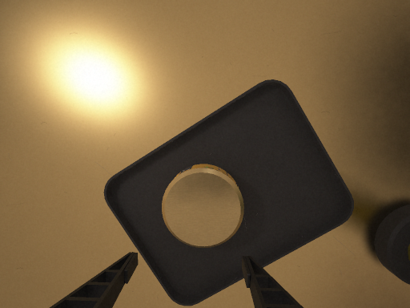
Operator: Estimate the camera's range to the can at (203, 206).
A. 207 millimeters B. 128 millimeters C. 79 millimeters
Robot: A.
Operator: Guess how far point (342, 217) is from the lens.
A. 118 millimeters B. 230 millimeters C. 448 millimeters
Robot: B.
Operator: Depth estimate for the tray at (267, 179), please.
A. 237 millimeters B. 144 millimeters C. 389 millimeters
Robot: A.
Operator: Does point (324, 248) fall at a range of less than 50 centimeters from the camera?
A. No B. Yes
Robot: B.
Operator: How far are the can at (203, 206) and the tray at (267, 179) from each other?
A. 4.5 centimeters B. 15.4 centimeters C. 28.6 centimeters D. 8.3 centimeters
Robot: D.
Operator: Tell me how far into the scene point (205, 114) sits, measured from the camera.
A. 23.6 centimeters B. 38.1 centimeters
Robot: A.
